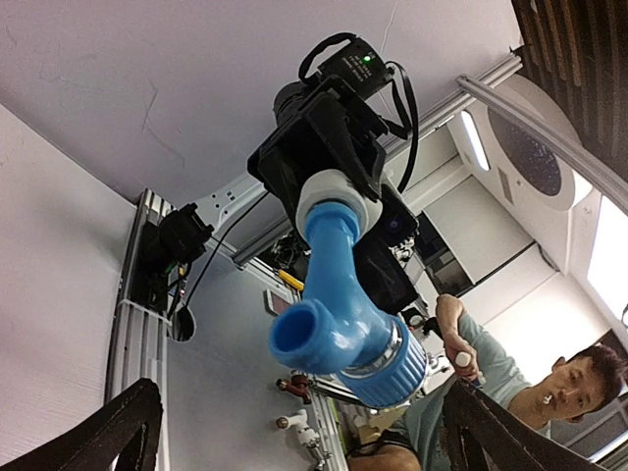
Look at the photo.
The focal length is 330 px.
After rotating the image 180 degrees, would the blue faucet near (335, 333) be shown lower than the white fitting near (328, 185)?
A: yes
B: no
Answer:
B
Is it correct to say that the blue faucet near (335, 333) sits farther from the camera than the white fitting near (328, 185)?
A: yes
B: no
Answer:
B
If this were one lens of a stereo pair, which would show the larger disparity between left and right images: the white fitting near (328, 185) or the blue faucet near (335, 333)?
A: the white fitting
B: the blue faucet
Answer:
B
